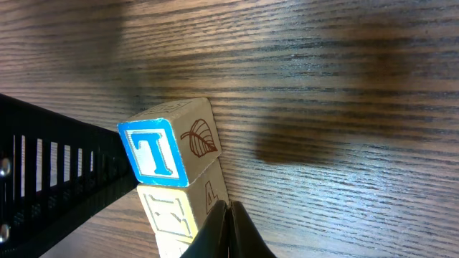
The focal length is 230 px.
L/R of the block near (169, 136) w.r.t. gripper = left
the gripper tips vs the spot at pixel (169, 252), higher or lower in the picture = higher
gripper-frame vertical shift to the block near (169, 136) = up: 3.2 cm
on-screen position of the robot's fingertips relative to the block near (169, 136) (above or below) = below
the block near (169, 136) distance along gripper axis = 0.7 cm
